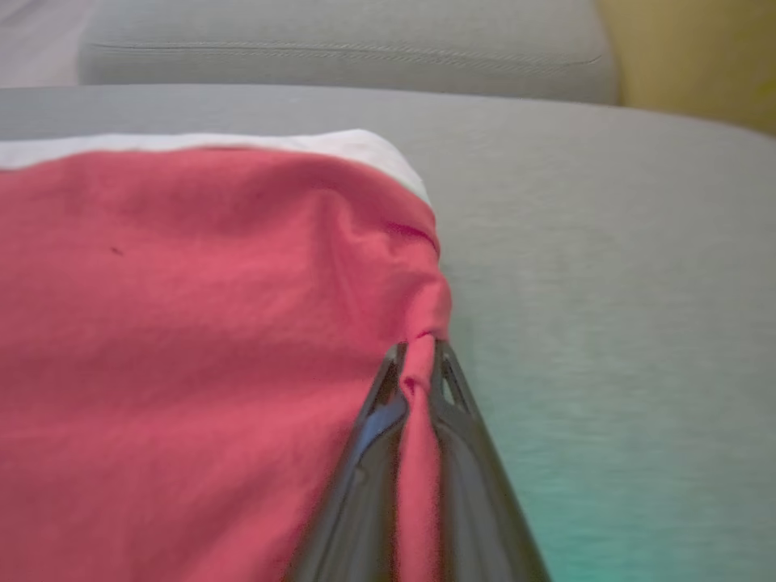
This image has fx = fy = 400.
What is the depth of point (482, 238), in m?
0.165
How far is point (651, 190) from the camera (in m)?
0.193
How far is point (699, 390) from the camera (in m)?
0.131
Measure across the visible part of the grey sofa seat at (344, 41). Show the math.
Real span ≈ 52.0 cm
Opposite edges: (85, 32), (609, 51)
Apparent span = √((609 − 85)² + (51 − 32)²) = 524 px
